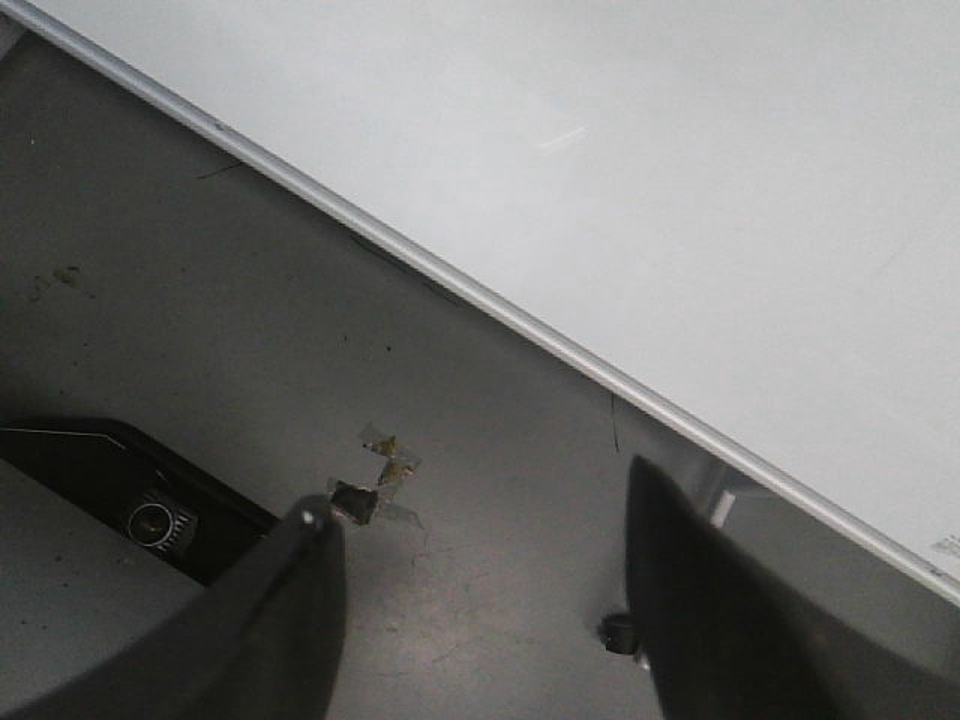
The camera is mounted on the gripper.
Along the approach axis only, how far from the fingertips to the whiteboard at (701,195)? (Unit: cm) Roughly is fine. Around 26 cm to go.
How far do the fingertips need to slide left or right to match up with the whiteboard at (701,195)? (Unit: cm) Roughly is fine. Should be 10 cm right.
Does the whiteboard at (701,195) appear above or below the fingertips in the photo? The whiteboard at (701,195) appears above the fingertips in the photo.
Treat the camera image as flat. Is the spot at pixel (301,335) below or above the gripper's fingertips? The spot at pixel (301,335) appears above the gripper's fingertips in the camera image.
